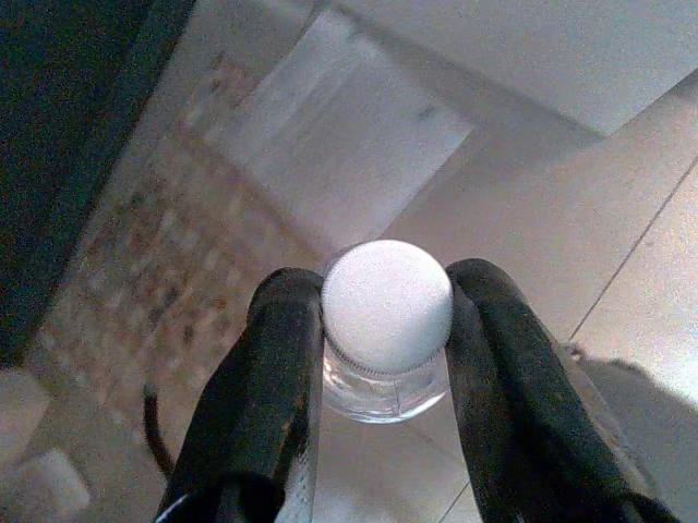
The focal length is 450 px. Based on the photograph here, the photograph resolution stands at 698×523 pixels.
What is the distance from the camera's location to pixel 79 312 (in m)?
0.812

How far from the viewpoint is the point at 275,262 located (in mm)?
705

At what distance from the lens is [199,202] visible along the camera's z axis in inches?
28.99

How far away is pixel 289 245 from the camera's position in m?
0.698

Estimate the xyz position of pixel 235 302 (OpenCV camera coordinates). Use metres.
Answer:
(-0.197, 0.069, 0.724)

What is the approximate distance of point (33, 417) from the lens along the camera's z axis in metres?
0.794

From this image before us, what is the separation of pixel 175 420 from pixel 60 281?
340 mm

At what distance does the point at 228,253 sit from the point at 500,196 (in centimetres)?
43.3

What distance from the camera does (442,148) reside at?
0.637m

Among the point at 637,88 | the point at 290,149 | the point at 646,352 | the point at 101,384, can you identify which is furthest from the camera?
the point at 101,384

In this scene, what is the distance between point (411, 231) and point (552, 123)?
0.243 metres

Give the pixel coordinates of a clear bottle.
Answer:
(386, 317)

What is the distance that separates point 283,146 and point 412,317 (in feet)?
2.135

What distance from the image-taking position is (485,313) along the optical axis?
79mm

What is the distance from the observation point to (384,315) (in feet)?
0.285

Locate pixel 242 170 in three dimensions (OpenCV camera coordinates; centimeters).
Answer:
(-18.2, -14.6, 71.4)

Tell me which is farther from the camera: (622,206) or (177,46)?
(177,46)
